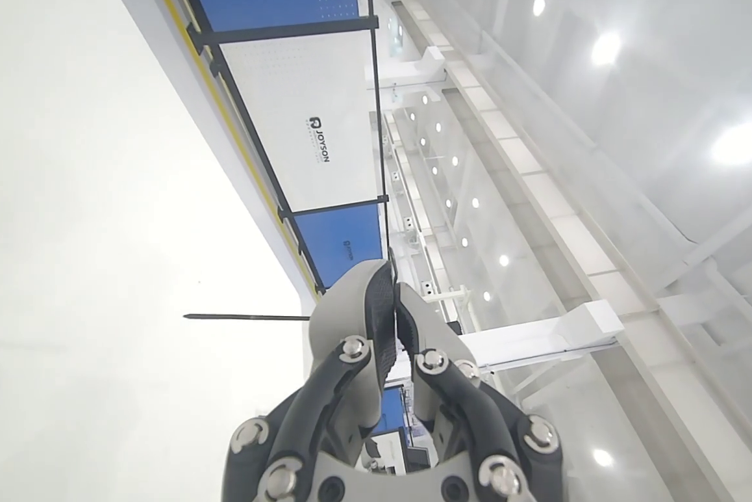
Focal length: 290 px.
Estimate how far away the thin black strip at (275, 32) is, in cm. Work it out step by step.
Actual size ≈ 102.8 cm
Edge pixels: (198, 40), (378, 22)
Size in the image = √((378 - 198)² + (40 - 22)²) = 181 px
Depth = focal length · actual size / size in the image = 290 · 102.8 / 181 = 164.7 cm
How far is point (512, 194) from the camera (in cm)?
460.2
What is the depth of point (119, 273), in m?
0.243
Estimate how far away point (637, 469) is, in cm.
297.1
